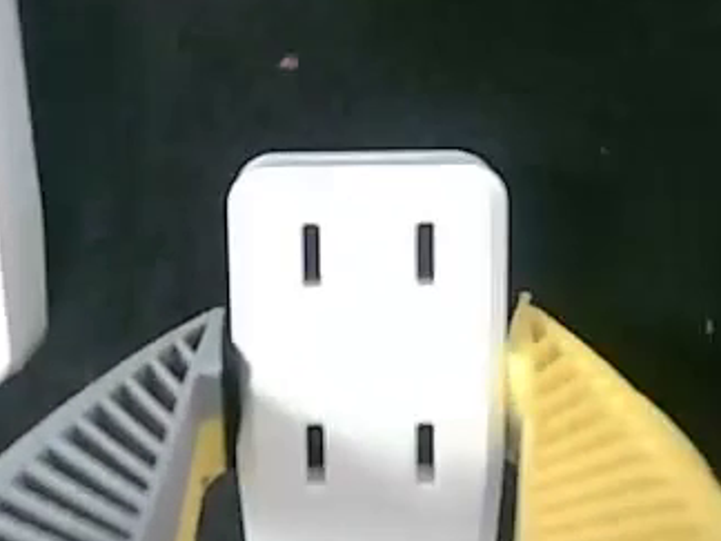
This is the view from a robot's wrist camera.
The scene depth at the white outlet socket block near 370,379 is 12 centimetres.
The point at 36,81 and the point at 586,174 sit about 7 centimetres from each other.
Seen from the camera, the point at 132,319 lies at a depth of 14 centimetres.
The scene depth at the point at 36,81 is 13 centimetres.
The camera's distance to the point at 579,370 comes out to 12 centimetres.
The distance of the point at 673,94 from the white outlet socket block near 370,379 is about 6 centimetres.
